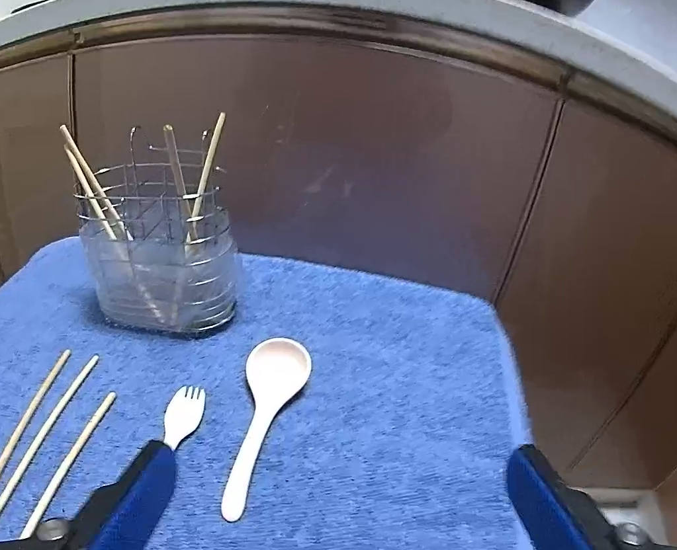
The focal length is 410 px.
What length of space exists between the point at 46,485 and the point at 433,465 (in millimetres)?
280

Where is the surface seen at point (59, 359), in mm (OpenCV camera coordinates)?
(-249, 66, 296)

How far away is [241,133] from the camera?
0.42 metres

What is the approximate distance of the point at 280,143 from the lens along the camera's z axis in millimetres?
419

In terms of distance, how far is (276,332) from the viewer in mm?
372

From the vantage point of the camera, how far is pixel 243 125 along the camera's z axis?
0.41m

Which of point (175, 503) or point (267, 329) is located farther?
point (267, 329)

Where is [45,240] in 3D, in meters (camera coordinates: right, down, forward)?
(-0.460, -0.071, 0.523)

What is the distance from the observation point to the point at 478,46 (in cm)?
33.7

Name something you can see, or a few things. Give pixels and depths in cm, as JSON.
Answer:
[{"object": "brown cabinets", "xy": [400, 157], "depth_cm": 40.9}]

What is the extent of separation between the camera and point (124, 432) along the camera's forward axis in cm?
25.2

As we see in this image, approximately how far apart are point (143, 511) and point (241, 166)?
0.40 metres

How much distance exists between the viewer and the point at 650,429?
54.3 cm

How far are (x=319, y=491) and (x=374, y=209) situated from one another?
0.30 metres

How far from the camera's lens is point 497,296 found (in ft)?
1.54

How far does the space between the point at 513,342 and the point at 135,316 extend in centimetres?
44.9

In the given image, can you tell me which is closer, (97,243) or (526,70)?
(97,243)

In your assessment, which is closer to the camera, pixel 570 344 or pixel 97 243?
pixel 97 243
